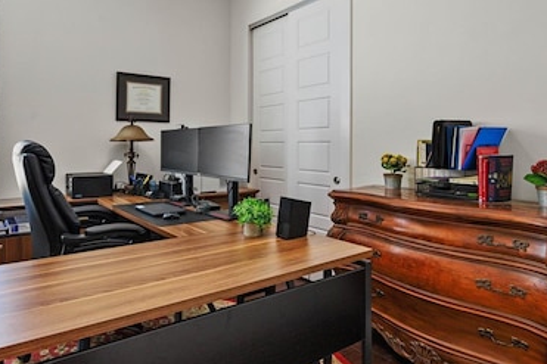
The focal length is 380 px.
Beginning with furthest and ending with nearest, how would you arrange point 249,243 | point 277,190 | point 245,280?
point 277,190 → point 249,243 → point 245,280

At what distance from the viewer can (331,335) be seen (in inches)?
66.2

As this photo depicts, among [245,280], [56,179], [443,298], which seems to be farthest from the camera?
[56,179]

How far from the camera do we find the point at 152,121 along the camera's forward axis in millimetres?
3689

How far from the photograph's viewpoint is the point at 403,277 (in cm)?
223

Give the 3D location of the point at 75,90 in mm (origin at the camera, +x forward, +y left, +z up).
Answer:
(3150, 1833, 844)

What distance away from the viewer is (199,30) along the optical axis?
396 cm

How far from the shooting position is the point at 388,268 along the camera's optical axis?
229 cm

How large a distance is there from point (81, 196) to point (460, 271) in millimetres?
2712

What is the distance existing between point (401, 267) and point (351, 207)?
46 cm

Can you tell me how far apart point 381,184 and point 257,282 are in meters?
1.88

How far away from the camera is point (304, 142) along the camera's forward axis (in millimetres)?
3531

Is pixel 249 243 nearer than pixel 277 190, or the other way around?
pixel 249 243

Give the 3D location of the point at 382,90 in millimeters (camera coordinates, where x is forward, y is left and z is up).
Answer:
(2871, -752, 677)

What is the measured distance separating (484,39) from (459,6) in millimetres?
267

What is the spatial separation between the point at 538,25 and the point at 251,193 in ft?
8.28

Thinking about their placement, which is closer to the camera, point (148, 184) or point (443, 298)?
point (443, 298)

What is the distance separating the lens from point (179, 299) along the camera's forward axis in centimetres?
108

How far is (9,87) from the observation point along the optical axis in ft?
9.14

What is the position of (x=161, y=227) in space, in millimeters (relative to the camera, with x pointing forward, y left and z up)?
(2091, 651, -255)

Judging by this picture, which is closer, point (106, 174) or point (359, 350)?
point (359, 350)

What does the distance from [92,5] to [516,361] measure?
384 cm

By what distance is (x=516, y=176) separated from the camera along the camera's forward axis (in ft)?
7.70
